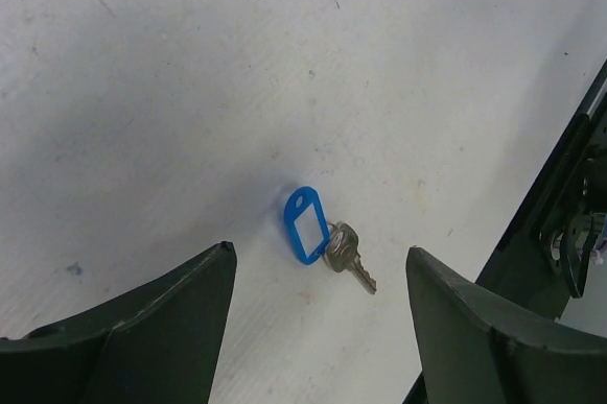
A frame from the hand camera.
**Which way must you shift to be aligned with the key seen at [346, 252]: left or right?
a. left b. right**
b

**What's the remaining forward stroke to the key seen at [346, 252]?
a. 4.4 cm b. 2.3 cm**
a

